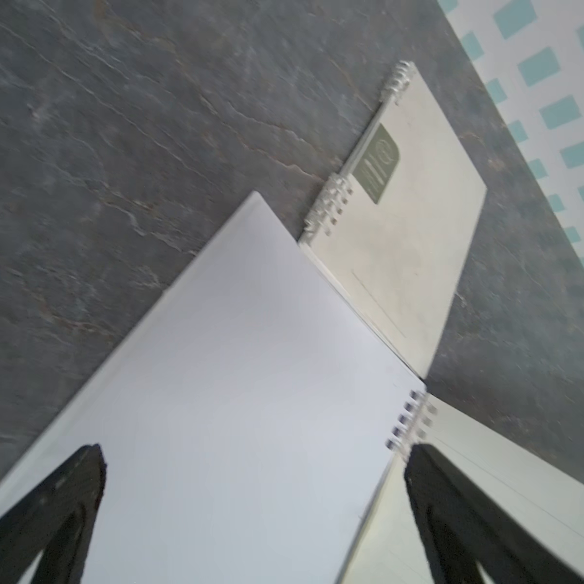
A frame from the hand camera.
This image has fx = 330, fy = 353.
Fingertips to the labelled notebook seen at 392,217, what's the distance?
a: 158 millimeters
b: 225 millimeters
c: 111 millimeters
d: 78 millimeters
b: 225 millimeters
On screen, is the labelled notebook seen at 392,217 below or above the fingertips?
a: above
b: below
a: above
